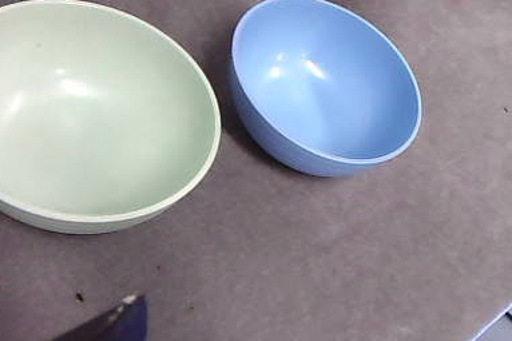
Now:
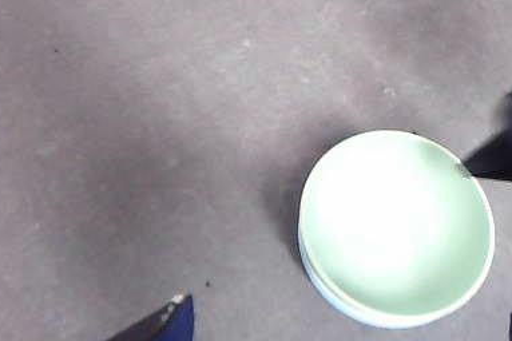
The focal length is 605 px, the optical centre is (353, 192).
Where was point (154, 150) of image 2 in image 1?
out of view
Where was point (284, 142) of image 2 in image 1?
[207, 0]
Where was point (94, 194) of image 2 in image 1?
out of view
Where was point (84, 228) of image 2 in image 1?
out of view
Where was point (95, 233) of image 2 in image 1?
out of view
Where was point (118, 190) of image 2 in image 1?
out of view
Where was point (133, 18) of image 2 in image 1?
out of view
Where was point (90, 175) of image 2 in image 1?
out of view
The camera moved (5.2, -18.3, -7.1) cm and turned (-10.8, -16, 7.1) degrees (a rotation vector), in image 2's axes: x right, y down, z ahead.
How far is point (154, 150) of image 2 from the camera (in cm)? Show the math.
Match in image 1: out of view, so can't triangulate
Estimated depth ≈ 49.7 cm
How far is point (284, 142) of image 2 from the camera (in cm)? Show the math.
Match in image 1: (207, 0)
Lens distortion: small
Corrected for the turn = (207, 0) rotated by (10.8, 16, -7.1) degrees = (343, -116)
Parallax in y = -116 − 142 = -258 px
Pixels from centre = -116 − 192 = -308 px
Depth = (focal length × move down − pixels from centre × move ahead) ÷ parallax = (605 × (-18.3) − (-308) × (-7.1)) ÷ (-258) = (-11071.5 − 2186.8) ÷ (-258) = -13258.3 ÷ (-258) = 51.4 cm
